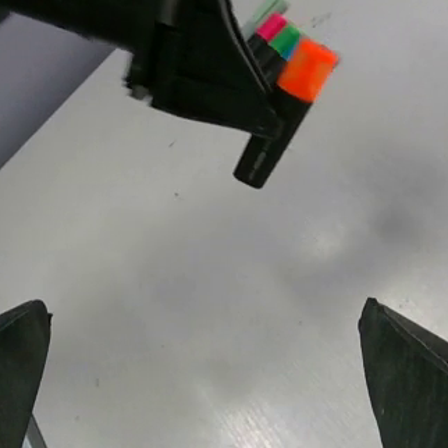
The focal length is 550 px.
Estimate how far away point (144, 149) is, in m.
0.665
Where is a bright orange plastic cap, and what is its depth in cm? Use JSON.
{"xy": [313, 61], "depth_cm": 34.5}
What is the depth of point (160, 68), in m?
0.330
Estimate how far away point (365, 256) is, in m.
0.480
